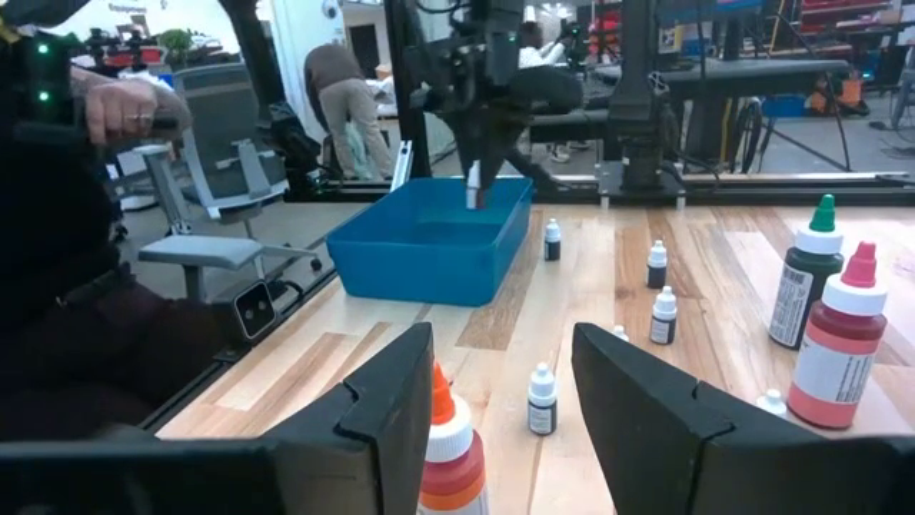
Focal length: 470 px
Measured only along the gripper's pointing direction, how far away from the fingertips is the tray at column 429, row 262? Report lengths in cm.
33.1 centimetres

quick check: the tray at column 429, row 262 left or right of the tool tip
left

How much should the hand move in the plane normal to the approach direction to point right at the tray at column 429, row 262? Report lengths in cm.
3.8 centimetres to the left, then 10.7 centimetres down

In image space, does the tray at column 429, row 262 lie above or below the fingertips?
above

